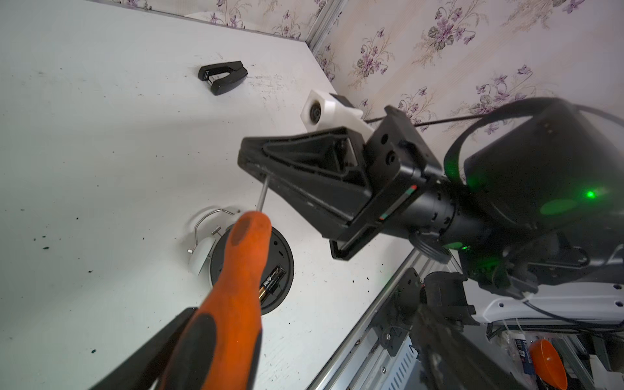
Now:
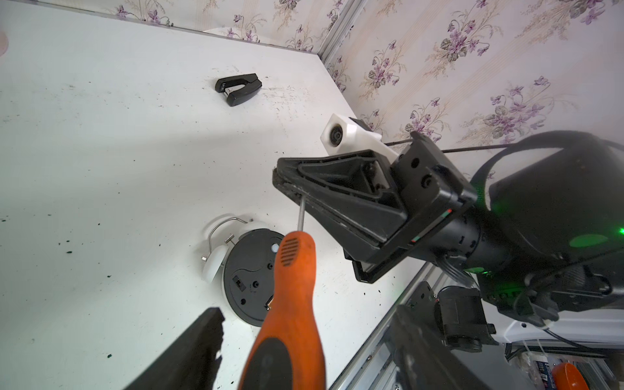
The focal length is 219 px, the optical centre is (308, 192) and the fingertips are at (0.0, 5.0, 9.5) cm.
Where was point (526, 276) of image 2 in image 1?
[505, 249]
